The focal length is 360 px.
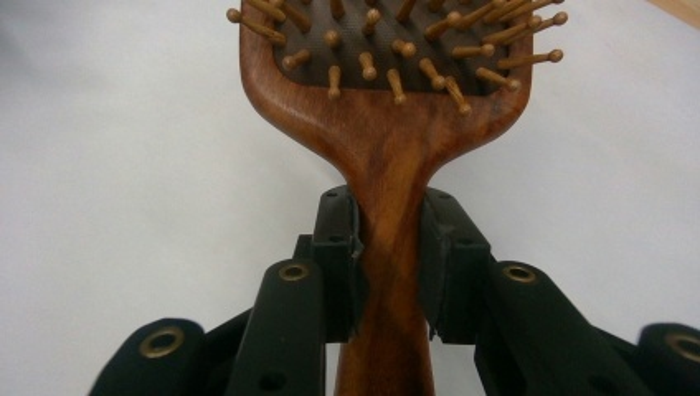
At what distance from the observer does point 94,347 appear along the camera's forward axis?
16.9cm

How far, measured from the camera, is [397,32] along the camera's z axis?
0.084 m

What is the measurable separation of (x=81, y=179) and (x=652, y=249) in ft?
1.083

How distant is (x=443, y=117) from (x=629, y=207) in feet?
0.649

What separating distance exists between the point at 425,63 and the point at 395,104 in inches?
0.45

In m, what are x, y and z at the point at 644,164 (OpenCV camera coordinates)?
(0.189, -0.021, 0.228)

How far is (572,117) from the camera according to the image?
0.797 feet

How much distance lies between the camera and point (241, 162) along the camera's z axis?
21.6 centimetres

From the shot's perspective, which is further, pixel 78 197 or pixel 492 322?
pixel 78 197

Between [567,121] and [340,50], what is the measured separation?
21.9 centimetres

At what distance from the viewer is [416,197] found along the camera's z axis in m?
0.084

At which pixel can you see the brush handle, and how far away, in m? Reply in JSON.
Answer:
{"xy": [387, 248], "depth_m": 0.082}

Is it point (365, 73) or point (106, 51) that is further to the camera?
point (106, 51)

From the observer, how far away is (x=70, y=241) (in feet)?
0.626

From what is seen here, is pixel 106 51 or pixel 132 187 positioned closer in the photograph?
pixel 132 187

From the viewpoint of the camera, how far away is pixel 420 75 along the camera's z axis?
0.274 ft

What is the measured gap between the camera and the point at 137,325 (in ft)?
0.569

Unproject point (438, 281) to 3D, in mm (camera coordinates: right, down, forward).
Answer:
(18, 17, 72)
